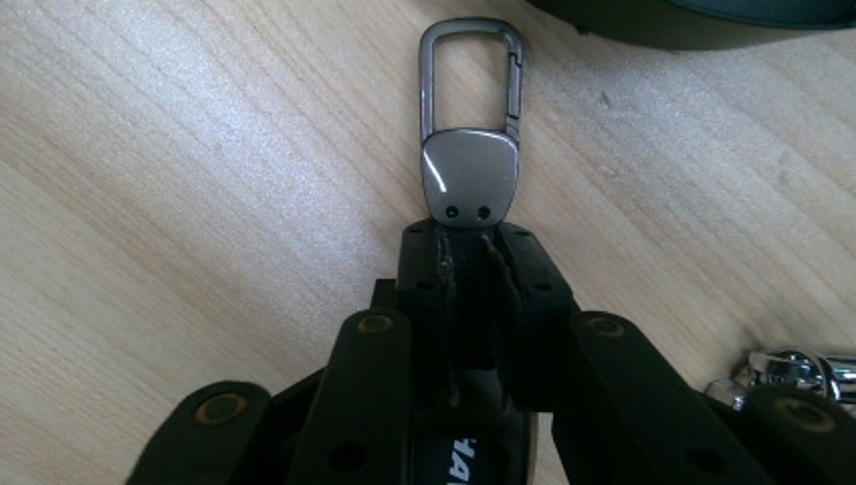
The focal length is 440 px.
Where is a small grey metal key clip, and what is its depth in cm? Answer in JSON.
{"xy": [471, 156], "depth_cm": 8.0}
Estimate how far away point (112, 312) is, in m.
0.11
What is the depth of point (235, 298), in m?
0.11
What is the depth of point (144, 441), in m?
0.12
